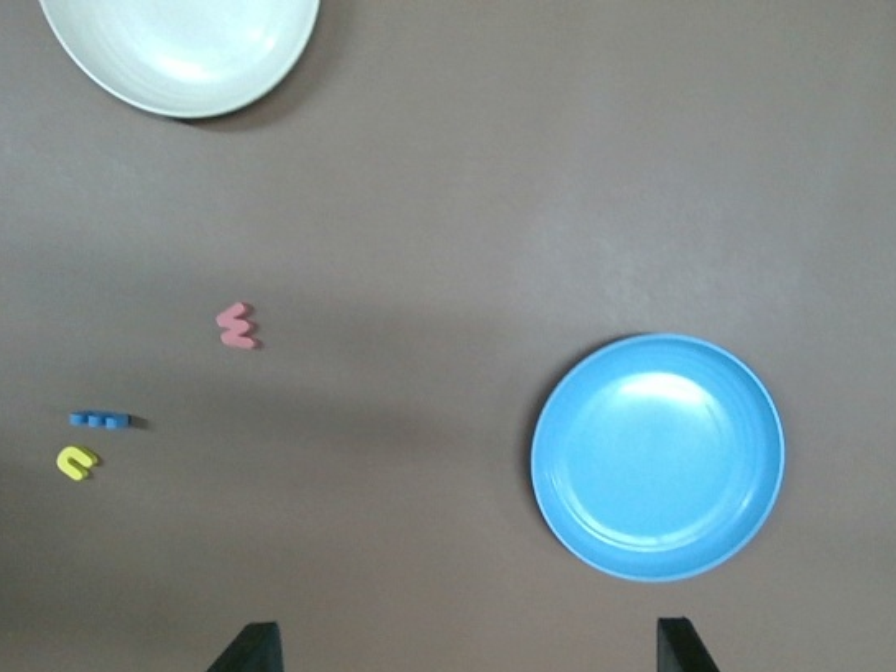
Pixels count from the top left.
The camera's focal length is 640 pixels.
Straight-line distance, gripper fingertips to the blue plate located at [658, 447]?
37.0 centimetres
